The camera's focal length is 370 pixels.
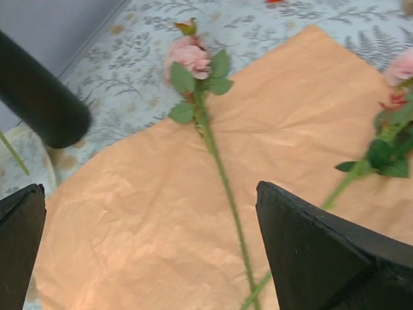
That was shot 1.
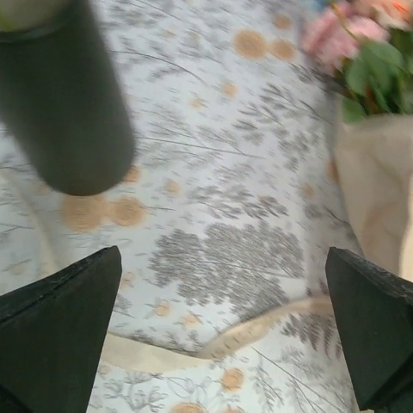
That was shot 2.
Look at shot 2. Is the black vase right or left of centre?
left
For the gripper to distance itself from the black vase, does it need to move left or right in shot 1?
right
